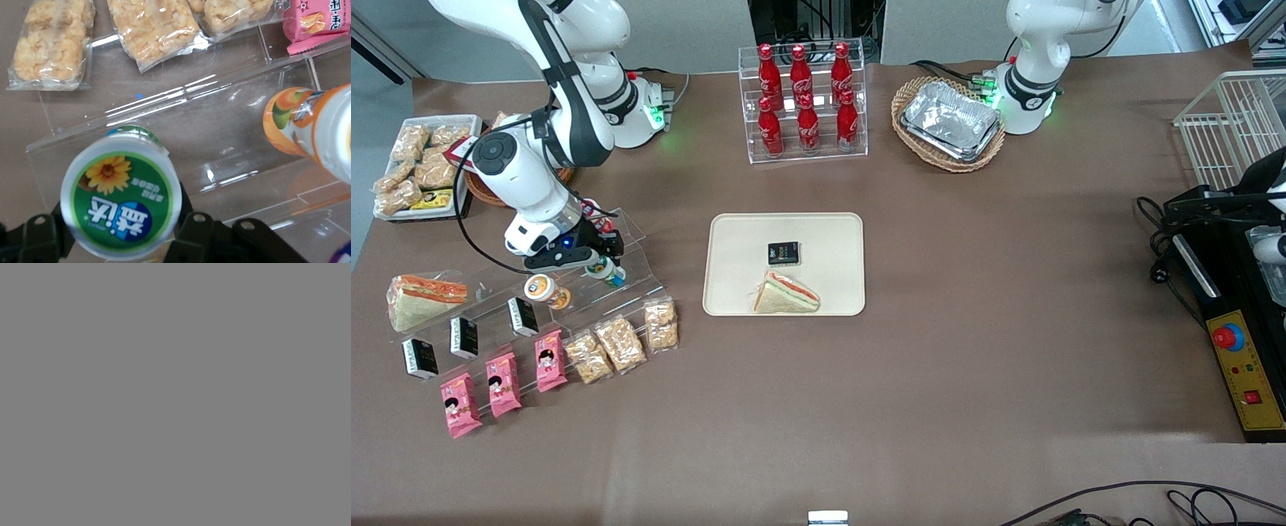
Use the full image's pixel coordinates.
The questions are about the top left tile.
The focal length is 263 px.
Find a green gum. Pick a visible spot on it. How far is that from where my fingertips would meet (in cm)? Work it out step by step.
Where the fingertips would meet: pixel (129, 192), depth ~ 15.5 cm
Green gum: pixel (121, 205), depth ~ 11.7 cm
Ahead = object depth - fingertip depth = 11.7 - 15.5 = -3.8 cm
Right of the fingertips ~ -0.1 cm
Down from the fingertips ~ -0.7 cm
Straight-line distance = sqrt(ahead**2 + right**2 + down**2) = sqrt((-3.8)**2 + (-0.1)**2 + (-0.7)**2) = 3.9 cm
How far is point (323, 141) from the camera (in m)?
0.129
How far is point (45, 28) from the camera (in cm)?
25.0
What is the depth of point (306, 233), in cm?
15.3
